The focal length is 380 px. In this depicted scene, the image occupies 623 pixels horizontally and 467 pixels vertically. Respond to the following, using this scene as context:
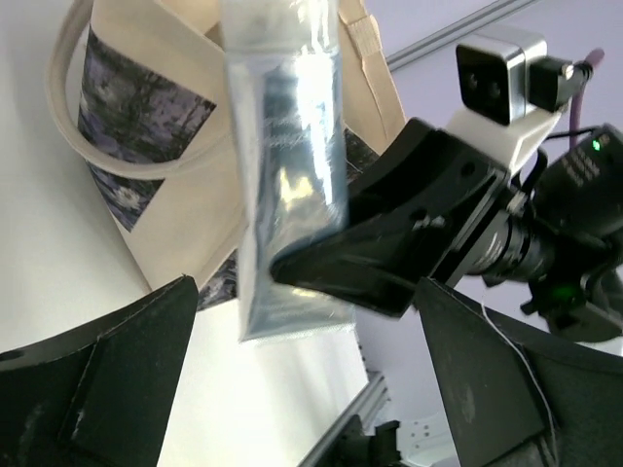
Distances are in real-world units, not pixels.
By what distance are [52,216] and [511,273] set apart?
40.8 cm

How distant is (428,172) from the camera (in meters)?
0.228

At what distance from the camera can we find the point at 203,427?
0.451 metres

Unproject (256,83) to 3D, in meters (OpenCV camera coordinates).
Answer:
(-0.025, -0.068, 0.168)

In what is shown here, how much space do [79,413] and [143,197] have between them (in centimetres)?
30.7

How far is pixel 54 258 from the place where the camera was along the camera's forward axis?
1.172ft

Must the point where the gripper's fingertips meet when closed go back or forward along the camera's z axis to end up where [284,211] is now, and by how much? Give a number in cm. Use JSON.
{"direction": "forward", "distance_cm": 4.2}

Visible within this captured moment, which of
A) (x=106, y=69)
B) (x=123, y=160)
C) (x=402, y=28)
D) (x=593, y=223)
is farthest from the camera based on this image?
(x=402, y=28)

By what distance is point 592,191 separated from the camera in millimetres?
222

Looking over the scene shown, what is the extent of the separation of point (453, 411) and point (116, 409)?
0.092 meters

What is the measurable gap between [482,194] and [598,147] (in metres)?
0.091

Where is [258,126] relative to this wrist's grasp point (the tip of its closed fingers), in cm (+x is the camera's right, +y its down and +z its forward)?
(-2.3, -7.0, 2.7)

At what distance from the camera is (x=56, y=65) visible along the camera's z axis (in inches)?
11.82

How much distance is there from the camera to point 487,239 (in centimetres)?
21.0

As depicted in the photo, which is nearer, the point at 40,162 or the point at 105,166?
the point at 105,166

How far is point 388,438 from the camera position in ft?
2.104

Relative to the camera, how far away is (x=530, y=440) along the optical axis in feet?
0.242

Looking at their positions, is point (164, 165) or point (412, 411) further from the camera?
point (412, 411)

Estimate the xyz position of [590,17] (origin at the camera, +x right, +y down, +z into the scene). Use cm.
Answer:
(56.6, -44.7, 76.7)

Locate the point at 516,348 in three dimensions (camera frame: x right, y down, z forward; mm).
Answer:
(43, 23, 79)

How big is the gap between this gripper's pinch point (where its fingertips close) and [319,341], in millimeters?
629

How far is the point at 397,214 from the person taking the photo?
0.200 metres

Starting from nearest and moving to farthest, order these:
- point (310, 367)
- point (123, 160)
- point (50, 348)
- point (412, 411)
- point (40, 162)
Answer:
1. point (50, 348)
2. point (123, 160)
3. point (40, 162)
4. point (310, 367)
5. point (412, 411)

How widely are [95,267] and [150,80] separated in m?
0.216

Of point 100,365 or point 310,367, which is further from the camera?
point 310,367

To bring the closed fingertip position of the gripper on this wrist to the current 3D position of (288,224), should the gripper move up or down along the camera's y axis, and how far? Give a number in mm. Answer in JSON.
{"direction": "up", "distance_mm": 26}

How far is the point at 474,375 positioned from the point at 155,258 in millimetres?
361
